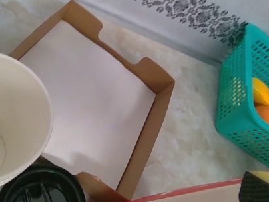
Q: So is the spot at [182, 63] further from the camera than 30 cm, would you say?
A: Yes
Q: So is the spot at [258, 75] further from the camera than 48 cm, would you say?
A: Yes
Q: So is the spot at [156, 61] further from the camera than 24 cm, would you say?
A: Yes
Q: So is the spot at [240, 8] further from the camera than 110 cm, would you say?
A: No
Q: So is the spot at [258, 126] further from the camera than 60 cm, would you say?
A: No
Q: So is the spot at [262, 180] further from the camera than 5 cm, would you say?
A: Yes
